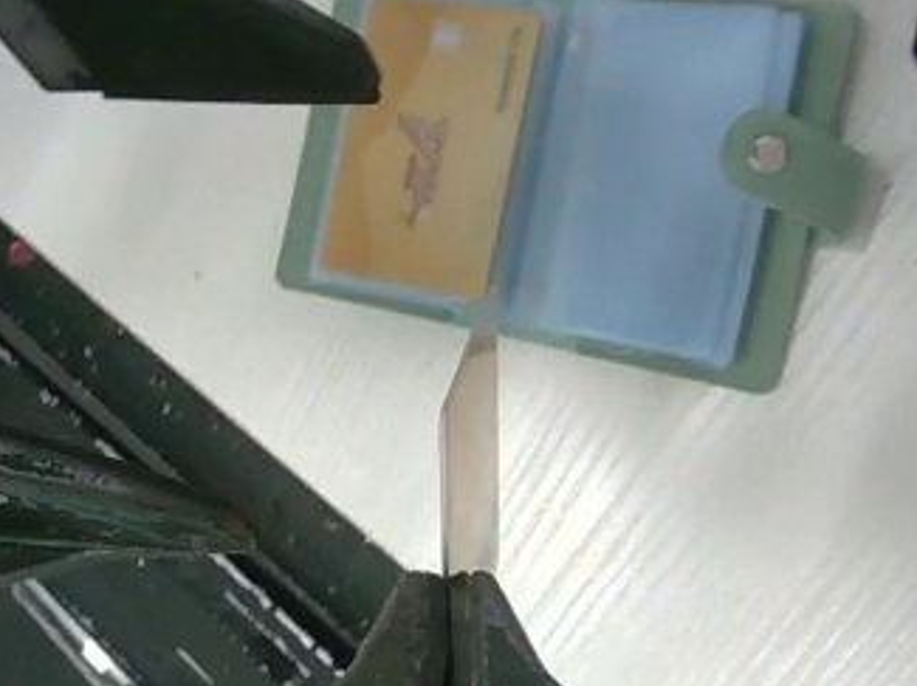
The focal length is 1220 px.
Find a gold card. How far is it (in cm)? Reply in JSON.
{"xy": [427, 148], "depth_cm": 36.6}
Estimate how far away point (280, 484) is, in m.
0.415
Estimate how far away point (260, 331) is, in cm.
41.5
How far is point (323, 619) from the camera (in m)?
0.408
